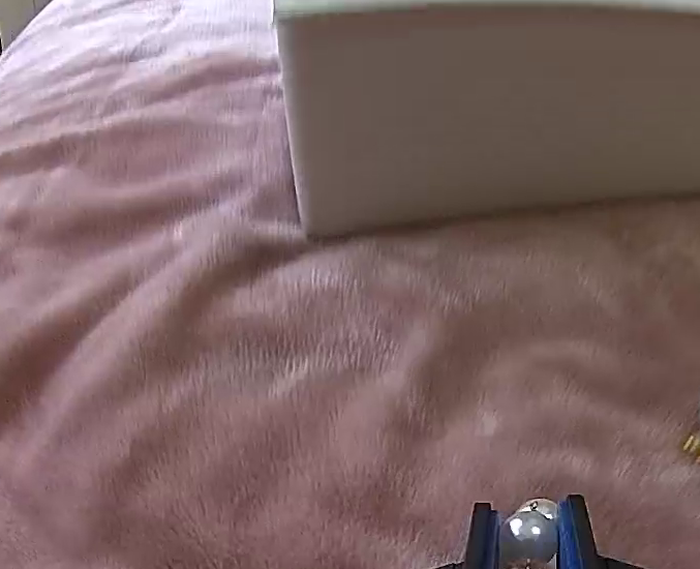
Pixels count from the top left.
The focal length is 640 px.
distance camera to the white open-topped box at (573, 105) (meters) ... 0.216
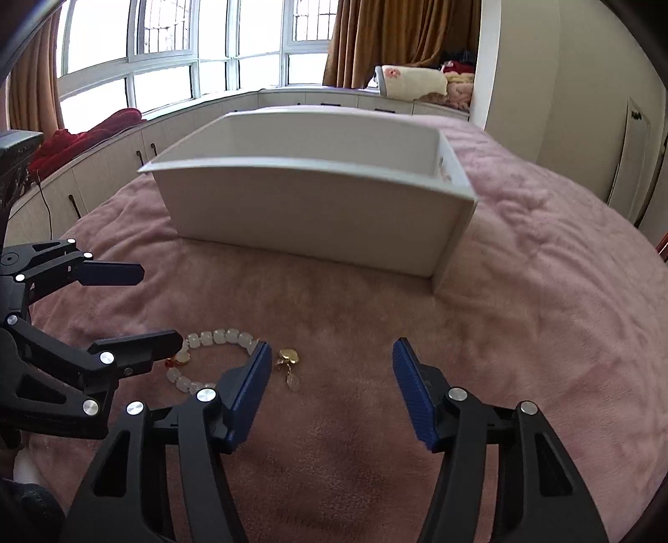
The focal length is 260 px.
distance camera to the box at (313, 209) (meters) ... 0.192
